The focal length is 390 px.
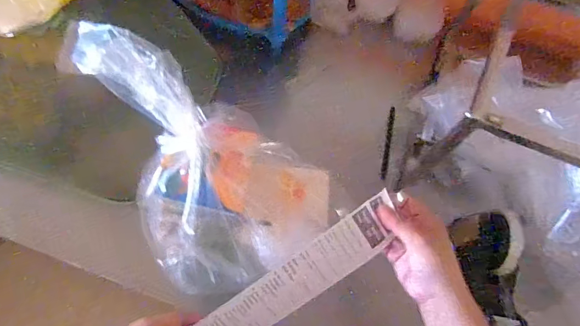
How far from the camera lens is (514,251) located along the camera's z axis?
528 millimetres

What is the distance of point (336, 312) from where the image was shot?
651mm

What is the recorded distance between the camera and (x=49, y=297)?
553mm

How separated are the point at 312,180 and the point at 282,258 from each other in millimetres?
118

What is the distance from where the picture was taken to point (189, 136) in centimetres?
42.0

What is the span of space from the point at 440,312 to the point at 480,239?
0.20 meters

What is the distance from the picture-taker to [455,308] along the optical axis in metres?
0.39

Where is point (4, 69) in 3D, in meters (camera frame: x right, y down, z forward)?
(-0.502, -0.163, 0.658)

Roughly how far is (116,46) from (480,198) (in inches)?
21.37

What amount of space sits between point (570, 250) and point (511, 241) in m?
0.09

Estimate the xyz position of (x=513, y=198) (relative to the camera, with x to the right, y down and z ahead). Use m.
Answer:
(0.331, 0.052, 0.610)

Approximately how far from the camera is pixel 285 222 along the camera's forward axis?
0.46m

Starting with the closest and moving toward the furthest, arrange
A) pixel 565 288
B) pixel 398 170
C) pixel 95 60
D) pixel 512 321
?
1. pixel 95 60
2. pixel 512 321
3. pixel 565 288
4. pixel 398 170

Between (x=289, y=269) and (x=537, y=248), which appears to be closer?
(x=289, y=269)

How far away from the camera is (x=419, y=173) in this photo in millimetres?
668

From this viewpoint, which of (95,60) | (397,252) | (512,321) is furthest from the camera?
(512,321)

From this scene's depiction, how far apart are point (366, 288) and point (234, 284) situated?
285 mm

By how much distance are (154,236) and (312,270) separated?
0.18 metres

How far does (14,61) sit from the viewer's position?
66.6cm

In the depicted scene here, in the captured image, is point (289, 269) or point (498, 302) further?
point (498, 302)

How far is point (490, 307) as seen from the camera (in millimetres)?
535

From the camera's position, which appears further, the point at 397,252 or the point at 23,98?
the point at 23,98

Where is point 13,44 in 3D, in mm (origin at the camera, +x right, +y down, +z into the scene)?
(-487, -209, 660)
